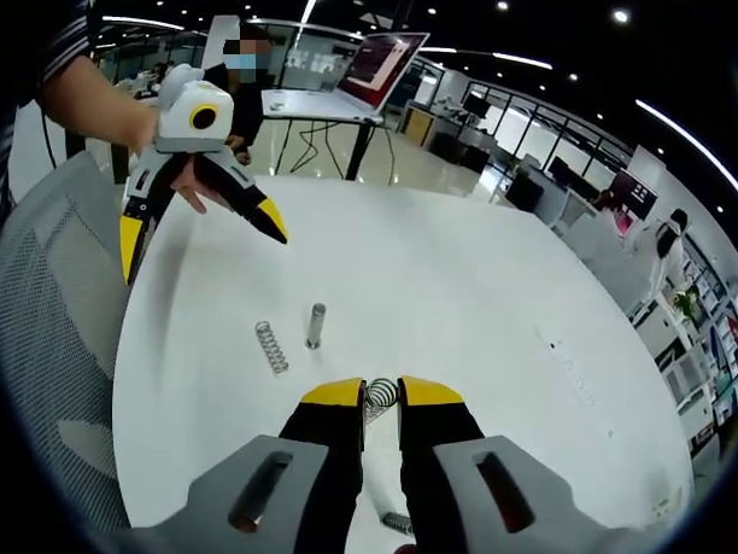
**Question:** Next: the surface at (218, 273) or the surface at (473, 110), which is closer to the camera? Reply in plain English.
**Answer:** Looking at the surface at (218, 273) and the surface at (473, 110), the camera sits closer to the surface at (218, 273).

**Question:** What's the distance from my viewpoint to the surface at (406, 114)? Reply in plain English.
**Answer:** The surface at (406, 114) has a depth from the camera of 4.45 m.

**Question:** How much distance separates the camera from the surface at (280, 66)? Reply in plain English.
**Answer:** The range from the camera to the surface at (280, 66) is 3.37 m.

**Question:** Need depth of the surface at (464, 159) from the camera. Reply in plain English.
**Answer:** The camera sees the surface at (464, 159) at a depth of 4.40 m.

